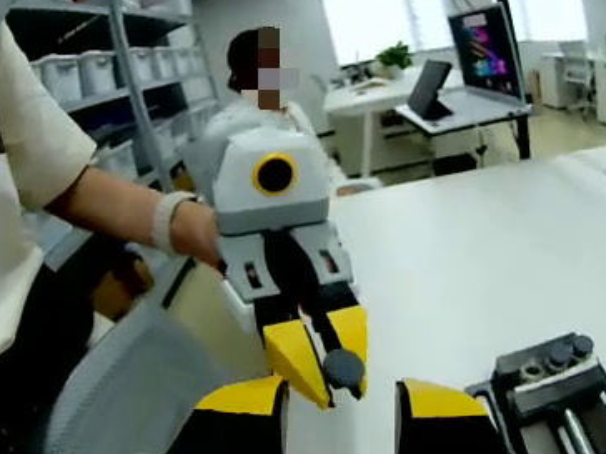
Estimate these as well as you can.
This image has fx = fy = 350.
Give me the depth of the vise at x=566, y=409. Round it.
18 centimeters

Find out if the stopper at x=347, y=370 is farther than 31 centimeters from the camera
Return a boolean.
false

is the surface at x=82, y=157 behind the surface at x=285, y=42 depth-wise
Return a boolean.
false

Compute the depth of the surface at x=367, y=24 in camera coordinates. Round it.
393 centimeters

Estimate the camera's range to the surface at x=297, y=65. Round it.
425 centimeters

